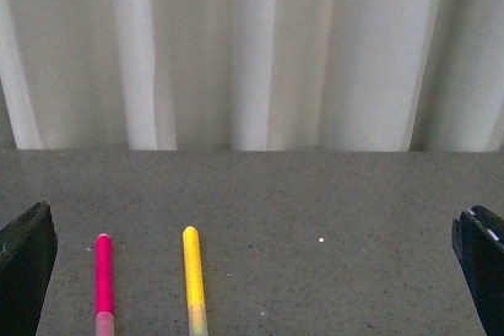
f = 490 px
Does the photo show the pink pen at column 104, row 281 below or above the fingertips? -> below
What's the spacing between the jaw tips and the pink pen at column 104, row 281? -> 38.5cm
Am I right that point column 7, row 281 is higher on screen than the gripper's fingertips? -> no
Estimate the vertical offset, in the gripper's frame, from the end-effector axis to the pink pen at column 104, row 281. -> 29.0cm down
